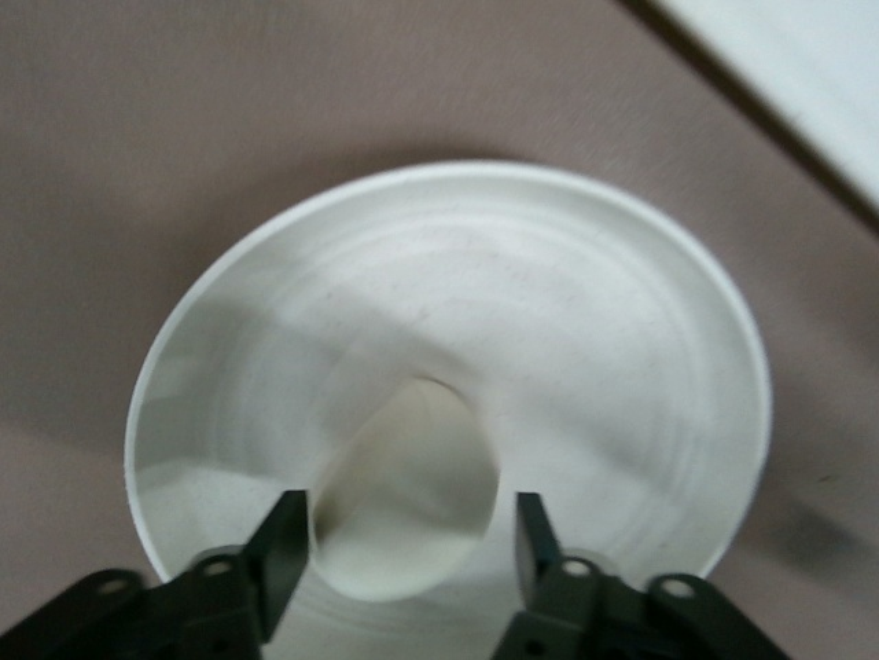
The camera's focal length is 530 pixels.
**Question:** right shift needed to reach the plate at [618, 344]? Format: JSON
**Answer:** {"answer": true}

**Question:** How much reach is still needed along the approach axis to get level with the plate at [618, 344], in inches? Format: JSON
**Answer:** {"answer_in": 0.4}

